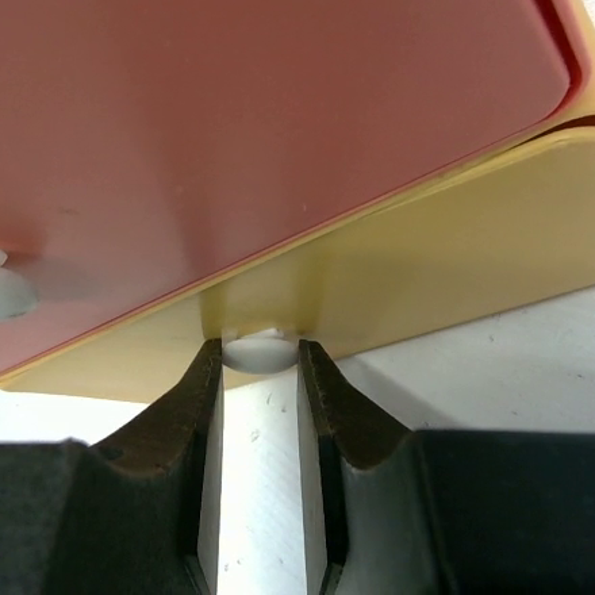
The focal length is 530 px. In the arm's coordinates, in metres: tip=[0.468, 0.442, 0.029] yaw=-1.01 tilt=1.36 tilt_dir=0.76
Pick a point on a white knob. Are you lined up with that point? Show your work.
White knob: pixel (263, 349)
Where the gripper would land if it went straight down: (259, 357)
Offset right in the picture ≈ 0.008 m
Offset up in the picture ≈ -0.001 m
Picture right, in the arm's axes = (cos(yaw), sin(yaw)) = (cos(-1.01), sin(-1.01)) = (0.532, -0.847)
Picture up, in the arm's axes = (-sin(yaw), cos(yaw)) = (0.847, 0.532)
Move = offset right · picture right + offset up · picture up = 0.008 · (0.532, -0.847) + (-0.001) · (0.847, 0.532) = (0.003, -0.007) m
Target = tip + move = (0.468, 0.442) + (0.003, -0.007) = (0.471, 0.435) m
Length of the move = √(0.003² + (-0.007)²) = 0.008 m
Lined up (within 0.02 m)? 0.008 < 0.02, so yes
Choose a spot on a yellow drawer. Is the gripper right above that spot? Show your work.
Yellow drawer: pixel (505, 238)
Where the gripper would land if it went straight down: (259, 357)
Offset right in the picture ≈ 0.073 m
Offset up in the picture ≈ 0.006 m
Picture right, in the arm's axes = (cos(yaw), sin(yaw)) = (cos(-1.01), sin(-1.01)) = (0.532, -0.847)
Picture up, in the arm's axes = (-sin(yaw), cos(yaw)) = (0.847, 0.532)
Move = offset right · picture right + offset up · picture up = 0.073 · (0.532, -0.847) + 0.006 · (0.847, 0.532) = (0.044, -0.059) m
Target = tip + move = (0.468, 0.442) + (0.044, -0.059) = (0.512, 0.383) m
Length of the move = √(0.044² + (-0.059)²) = 0.074 m
Lined up (within 0.02 m)? 0.074 ≥ 0.02, so no
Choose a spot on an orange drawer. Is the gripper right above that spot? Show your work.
Orange drawer: pixel (206, 108)
Where the gripper would land if it went straight down: (259, 357)
Offset right in the picture ≈ 0.058 m (measured in the arm's xy plane; from this camera angle, the point appears left of the landing spot)
Offset up in the picture ≈ 0.005 m
Picture right, in the arm's axes = (cos(yaw), sin(yaw)) = (cos(-1.01), sin(-1.01)) = (0.532, -0.847)
Picture up, in the arm's axes = (-sin(yaw), cos(yaw)) = (0.847, 0.532)
Move = offset right · picture right + offset up · picture up = 0.058 · (0.532, -0.847) + 0.005 · (0.847, 0.532) = (0.035, -0.046) m
Target = tip + move = (0.468, 0.442) + (0.035, -0.046) = (0.503, 0.396) m
Length of the move = √(0.035² + (-0.046)²) = 0.058 m
Lined up (within 0.02 m)? 0.058 ≥ 0.02, so no
